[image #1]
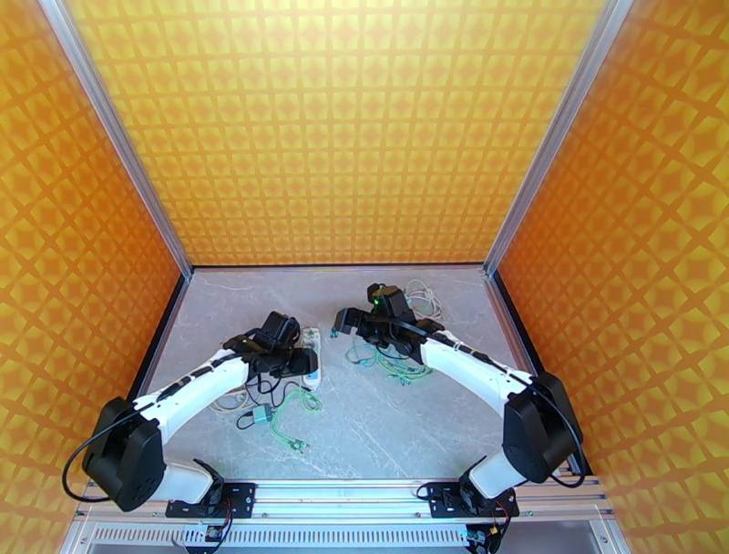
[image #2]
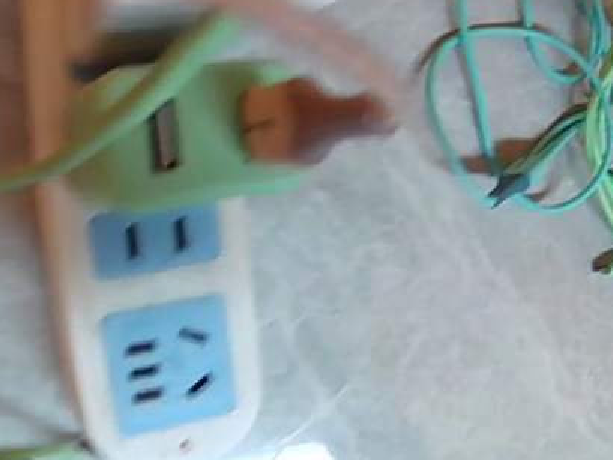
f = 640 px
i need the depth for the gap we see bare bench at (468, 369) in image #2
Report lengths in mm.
Approximately 238 mm.

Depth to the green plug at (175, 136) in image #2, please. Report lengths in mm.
Approximately 114 mm.

